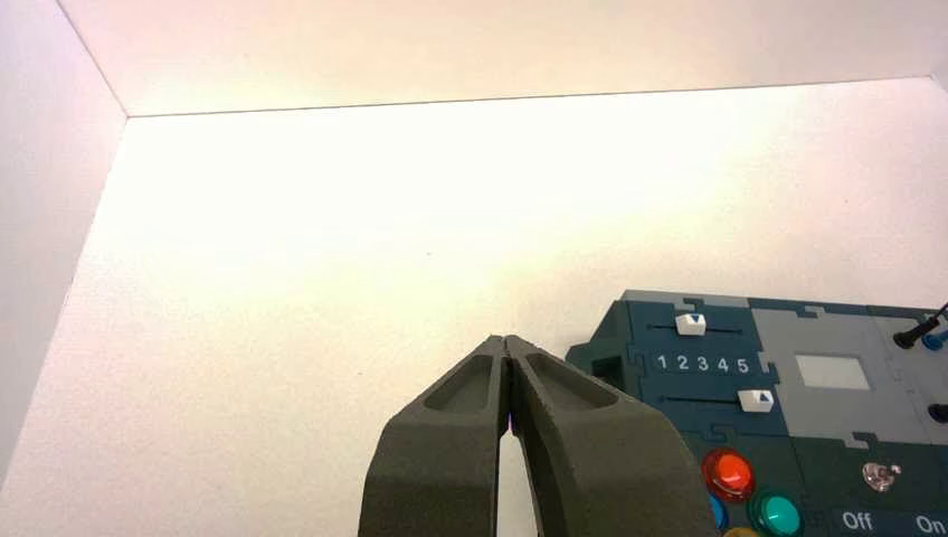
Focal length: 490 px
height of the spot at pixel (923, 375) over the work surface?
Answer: Its height is 8.5 centimeters.
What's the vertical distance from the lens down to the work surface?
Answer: It's 40.3 centimeters up.
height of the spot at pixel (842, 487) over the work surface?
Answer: It's 8.5 centimeters up.
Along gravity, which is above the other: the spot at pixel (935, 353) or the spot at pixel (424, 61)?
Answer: It's the spot at pixel (935, 353).
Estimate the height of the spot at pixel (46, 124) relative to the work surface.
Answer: Its height is 8.6 centimeters.
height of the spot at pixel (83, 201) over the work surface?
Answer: Its height is 1.9 centimeters.
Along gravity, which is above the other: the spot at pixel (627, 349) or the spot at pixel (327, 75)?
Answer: The spot at pixel (627, 349) is higher.
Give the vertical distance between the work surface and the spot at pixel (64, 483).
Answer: It's 0.0 centimeters up.
